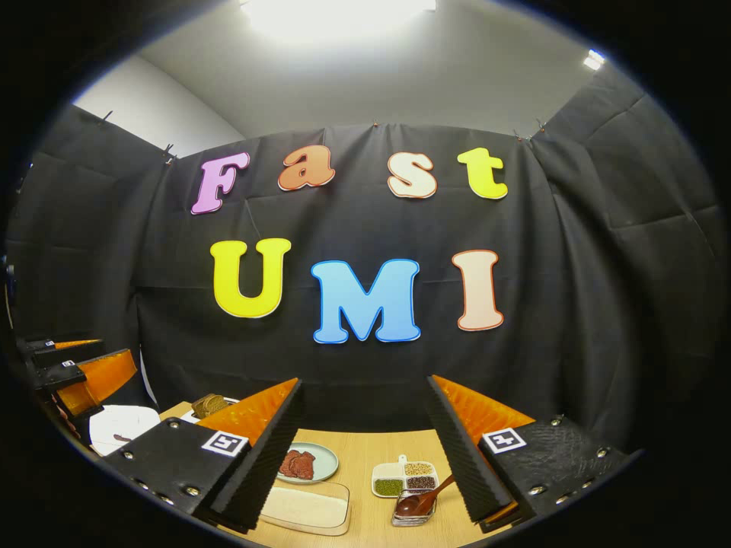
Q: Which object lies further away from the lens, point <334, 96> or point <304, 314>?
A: point <334, 96>
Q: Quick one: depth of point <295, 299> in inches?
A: 31.2
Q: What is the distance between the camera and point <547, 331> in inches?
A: 26.3
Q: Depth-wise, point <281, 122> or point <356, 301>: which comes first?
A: point <356, 301>
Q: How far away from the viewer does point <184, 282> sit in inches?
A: 30.5
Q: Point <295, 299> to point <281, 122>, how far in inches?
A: 94.9
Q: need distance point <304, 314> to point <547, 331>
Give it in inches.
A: 33.6
